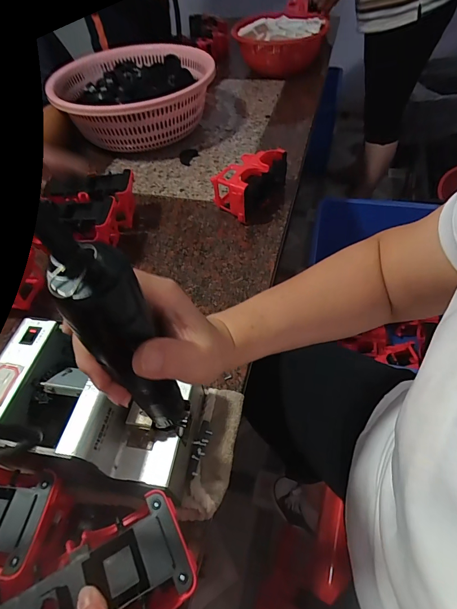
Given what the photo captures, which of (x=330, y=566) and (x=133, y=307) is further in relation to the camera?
(x=330, y=566)

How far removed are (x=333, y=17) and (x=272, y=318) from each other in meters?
1.466

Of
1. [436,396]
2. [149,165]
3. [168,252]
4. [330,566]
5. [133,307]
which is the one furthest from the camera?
[149,165]

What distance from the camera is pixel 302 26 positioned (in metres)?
0.990

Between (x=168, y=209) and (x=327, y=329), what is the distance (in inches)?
19.07

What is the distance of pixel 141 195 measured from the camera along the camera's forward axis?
731 millimetres

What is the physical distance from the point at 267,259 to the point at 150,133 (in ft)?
1.417

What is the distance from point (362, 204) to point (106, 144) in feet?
2.464

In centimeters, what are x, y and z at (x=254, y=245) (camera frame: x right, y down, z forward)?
(4.6, -10.6, 61.7)

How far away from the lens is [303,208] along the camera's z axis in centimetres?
175.8

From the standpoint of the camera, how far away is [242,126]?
0.908 m

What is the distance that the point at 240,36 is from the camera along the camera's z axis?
38.34 inches

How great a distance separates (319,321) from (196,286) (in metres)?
0.295

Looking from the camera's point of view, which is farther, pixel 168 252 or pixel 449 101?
pixel 449 101

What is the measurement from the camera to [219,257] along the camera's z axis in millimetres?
606

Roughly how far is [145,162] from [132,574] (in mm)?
792

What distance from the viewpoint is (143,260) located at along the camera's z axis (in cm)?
61.1

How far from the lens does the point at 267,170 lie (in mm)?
638

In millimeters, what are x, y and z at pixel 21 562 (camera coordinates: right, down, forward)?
(-164, 204, 274)

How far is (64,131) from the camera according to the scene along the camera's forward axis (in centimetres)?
81.8

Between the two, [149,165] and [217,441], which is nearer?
[217,441]

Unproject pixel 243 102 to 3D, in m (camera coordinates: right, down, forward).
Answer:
(0.042, -0.572, 0.983)

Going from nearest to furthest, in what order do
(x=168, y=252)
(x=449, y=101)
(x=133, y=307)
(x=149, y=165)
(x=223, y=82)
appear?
(x=133, y=307) → (x=168, y=252) → (x=149, y=165) → (x=223, y=82) → (x=449, y=101)
